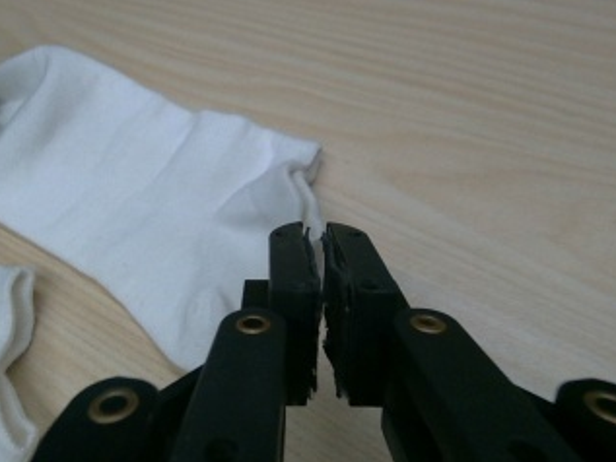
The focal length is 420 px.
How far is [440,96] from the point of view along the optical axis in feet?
0.595

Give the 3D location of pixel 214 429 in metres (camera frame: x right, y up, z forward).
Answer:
(-0.011, -0.024, 0.049)

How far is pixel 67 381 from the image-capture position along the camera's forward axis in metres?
0.128

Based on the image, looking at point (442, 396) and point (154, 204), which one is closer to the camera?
point (442, 396)

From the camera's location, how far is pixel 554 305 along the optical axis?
0.443 feet

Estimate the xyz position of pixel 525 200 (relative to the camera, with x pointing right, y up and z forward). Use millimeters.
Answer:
(76, 11, 154)

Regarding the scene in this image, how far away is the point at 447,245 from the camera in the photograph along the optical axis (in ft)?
0.481

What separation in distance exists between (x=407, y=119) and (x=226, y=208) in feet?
0.275

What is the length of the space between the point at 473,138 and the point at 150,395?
15.3 cm

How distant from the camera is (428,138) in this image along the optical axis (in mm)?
170

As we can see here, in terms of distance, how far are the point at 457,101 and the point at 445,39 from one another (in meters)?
0.040

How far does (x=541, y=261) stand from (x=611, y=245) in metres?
0.023

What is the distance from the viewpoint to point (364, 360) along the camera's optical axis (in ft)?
0.255

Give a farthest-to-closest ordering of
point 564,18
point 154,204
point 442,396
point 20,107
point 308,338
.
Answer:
1. point 564,18
2. point 20,107
3. point 154,204
4. point 308,338
5. point 442,396

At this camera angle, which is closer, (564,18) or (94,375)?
(94,375)

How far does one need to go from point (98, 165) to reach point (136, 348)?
0.080 m

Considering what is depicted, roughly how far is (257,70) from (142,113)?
5.6 centimetres

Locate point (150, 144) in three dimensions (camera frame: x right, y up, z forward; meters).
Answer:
(-0.065, 0.036, 0.170)

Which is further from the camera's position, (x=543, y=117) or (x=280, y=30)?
(x=280, y=30)

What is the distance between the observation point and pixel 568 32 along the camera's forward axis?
19.8cm

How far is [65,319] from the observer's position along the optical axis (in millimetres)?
138

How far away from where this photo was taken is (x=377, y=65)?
193 mm

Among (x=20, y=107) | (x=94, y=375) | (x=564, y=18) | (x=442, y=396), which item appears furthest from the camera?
(x=564, y=18)
